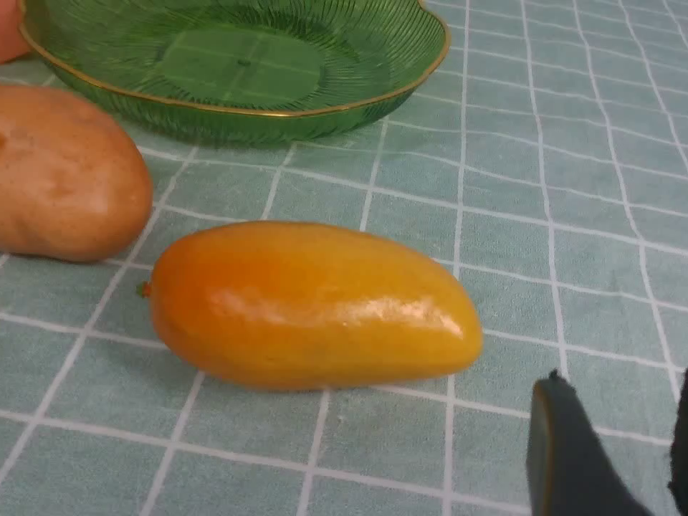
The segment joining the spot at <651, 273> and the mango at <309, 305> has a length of 195 mm.
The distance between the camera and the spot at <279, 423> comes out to 234 mm.
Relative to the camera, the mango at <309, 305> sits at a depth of 210 mm.
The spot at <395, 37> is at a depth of 439 mm.
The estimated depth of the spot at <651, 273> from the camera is 316 mm.
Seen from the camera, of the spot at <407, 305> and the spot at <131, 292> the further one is the spot at <131, 292>.
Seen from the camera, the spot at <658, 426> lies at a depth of 251 mm.
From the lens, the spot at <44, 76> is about 385 mm away.
